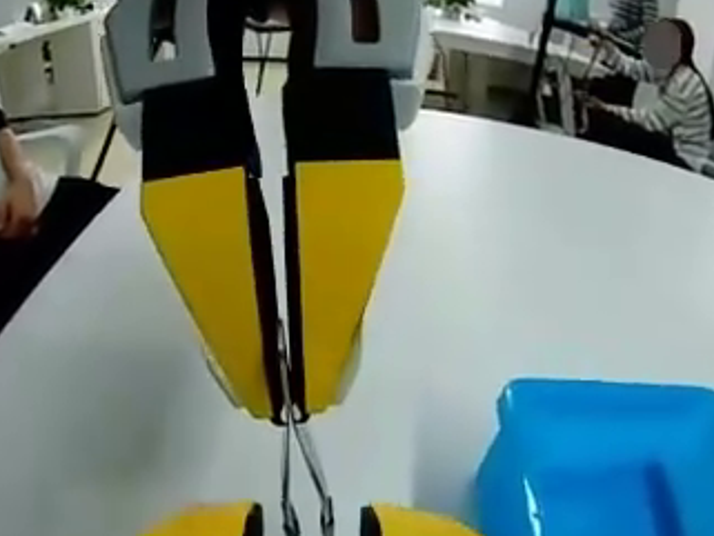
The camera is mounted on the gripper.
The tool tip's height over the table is 49 millimeters.
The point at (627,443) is 19 millimeters above the table.
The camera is 176 millimeters above the table.
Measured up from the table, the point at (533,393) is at 52 millimeters.
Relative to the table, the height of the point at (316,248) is 130 millimeters.
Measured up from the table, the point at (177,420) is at 0 millimeters.
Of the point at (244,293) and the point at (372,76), the point at (244,293) is lower.
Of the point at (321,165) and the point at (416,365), the point at (416,365) is lower.
